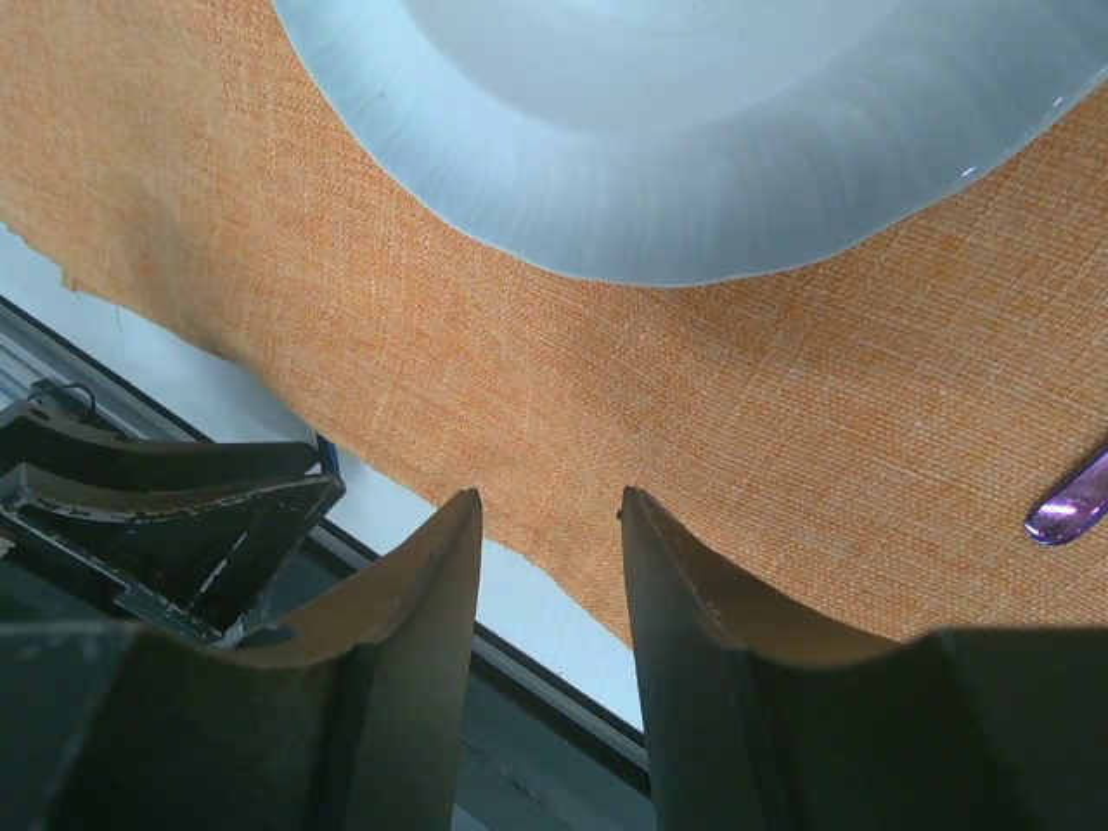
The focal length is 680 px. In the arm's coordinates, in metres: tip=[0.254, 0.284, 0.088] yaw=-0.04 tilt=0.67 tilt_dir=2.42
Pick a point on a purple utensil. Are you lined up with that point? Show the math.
Purple utensil: at (1075, 506)
Where the gripper would land if it went straight down: (672, 392)
Error right in the image ≈ 0.102 m
Error up in the image ≈ -0.007 m
Image right, in the arm's axes = (cos(yaw), sin(yaw)) = (cos(-0.04), sin(-0.04)) = (0.999, -0.040)
Image up, in the arm's axes = (-sin(yaw), cos(yaw)) = (0.040, 0.999)
Move = error right × image right + error up × image up = 0.102 × (0.999, -0.040) + (-0.007) × (0.040, 0.999) = (0.102, -0.011) m
New position = tip + move = (0.254, 0.284) + (0.102, -0.011) = (0.356, 0.273) m
Distance to move = √(0.102² + (-0.011)²) = 0.103 m
Lined up (within 0.02 m)? 0.103 ≥ 0.02, so no
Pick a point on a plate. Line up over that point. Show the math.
Plate: at (644, 142)
Where the gripper would land if it went straight down: (672, 392)
Error right in the image ≈ -0.003 m
Error up in the image ≈ 0.071 m
Image right, in the arm's axes = (cos(yaw), sin(yaw)) = (cos(-0.04), sin(-0.04)) = (0.999, -0.040)
Image up, in the arm's axes = (-sin(yaw), cos(yaw)) = (0.040, 0.999)
Move = error right × image right + error up × image up = -0.003 × (0.999, -0.040) + 0.071 × (0.040, 0.999) = (0.000, 0.071) m
New position = tip + move = (0.254, 0.284) + (0.000, 0.071) = (0.254, 0.355) m
Distance to move = √(0.000² + 0.071²) = 0.071 m
Lined up before the move (within 0.02 m)? 0.071 ≥ 0.02, so no
